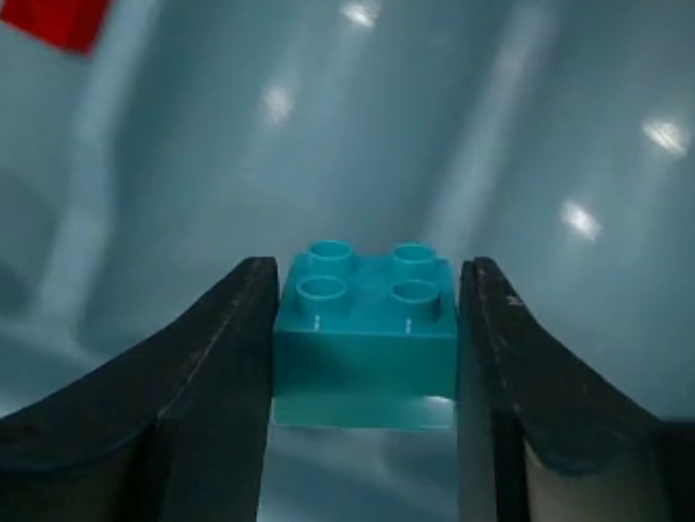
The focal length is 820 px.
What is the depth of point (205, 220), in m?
0.32
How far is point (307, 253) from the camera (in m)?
0.14
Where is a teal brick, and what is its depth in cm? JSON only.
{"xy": [368, 299], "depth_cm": 13.4}
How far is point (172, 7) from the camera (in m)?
0.27
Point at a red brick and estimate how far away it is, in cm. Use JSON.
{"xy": [57, 1], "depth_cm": 31.0}
